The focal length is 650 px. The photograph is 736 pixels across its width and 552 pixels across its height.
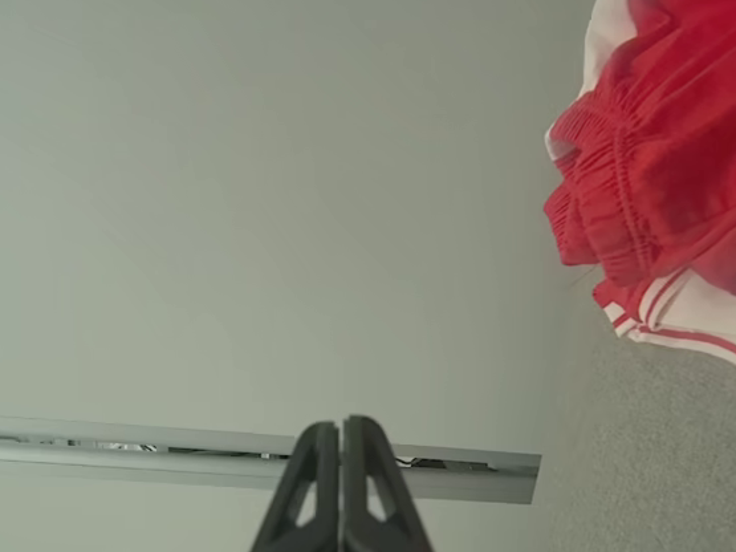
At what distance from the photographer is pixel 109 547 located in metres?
0.79

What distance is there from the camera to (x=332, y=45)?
0.70 m

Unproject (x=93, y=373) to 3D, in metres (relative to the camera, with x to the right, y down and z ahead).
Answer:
(-0.324, 0.113, 0.750)

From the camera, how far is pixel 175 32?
68.9cm

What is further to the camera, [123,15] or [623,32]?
[123,15]

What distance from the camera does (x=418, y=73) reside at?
0.71m

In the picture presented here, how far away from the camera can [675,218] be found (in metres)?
0.23

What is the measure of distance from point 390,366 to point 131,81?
0.41m

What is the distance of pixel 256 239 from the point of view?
0.74 m

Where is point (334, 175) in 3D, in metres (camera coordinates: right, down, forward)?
(-0.037, -0.107, 0.730)

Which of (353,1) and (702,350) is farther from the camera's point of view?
(353,1)

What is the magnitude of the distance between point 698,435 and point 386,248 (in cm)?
48.9

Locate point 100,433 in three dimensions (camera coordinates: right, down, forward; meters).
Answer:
(-0.325, 0.188, 0.761)

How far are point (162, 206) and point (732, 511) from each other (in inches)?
24.36

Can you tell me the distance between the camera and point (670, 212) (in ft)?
0.77

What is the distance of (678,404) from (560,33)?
50.4cm

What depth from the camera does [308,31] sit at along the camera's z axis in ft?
2.30

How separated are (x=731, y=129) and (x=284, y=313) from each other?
0.58m

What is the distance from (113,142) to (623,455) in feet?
1.93

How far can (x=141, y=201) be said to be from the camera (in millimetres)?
718
